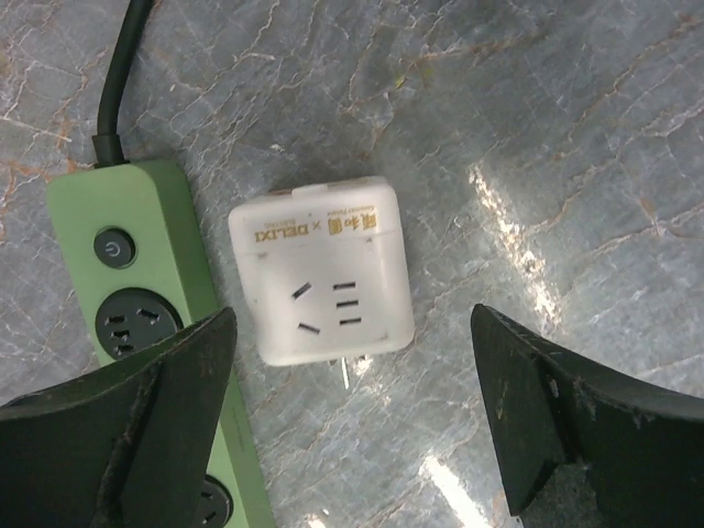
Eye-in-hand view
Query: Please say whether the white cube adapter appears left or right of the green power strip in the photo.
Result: Right
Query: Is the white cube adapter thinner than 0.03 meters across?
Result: No
